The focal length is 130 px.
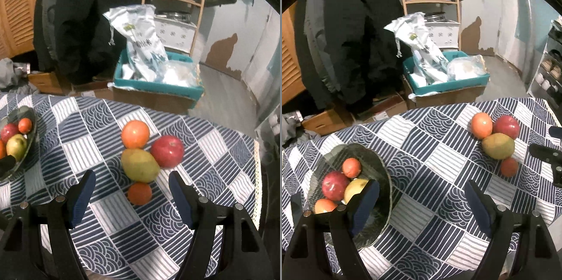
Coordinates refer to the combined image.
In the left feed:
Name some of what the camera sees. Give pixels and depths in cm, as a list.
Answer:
- red apple (167, 151): 24.6 cm
- teal bin (155, 86): 44.8 cm
- small orange (140, 193): 22.6 cm
- green-yellow mango (140, 165): 22.8 cm

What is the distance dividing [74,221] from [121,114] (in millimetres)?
287

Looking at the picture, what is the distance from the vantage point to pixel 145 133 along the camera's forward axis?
0.878 ft

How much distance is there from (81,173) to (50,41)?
60.4 centimetres

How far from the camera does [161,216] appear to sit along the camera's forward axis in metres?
0.240

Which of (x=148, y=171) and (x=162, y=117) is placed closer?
(x=148, y=171)

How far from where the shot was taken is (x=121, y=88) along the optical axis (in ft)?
1.515

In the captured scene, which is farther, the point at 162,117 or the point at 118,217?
the point at 162,117

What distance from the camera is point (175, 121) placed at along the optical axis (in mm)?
322

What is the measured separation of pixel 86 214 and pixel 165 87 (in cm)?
45.6

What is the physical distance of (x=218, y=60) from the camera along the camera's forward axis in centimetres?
117.0

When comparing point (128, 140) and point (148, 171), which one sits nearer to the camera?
point (148, 171)

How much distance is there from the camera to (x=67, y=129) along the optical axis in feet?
0.936

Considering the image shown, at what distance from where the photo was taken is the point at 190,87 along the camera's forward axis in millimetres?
460

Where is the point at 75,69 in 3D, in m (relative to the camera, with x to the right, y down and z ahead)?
(-0.296, -0.329, 0.504)

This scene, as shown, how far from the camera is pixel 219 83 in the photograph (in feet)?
3.738

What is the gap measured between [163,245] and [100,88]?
752 mm

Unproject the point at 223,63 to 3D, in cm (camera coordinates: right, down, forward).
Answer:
(102.4, -91.7, 117.5)
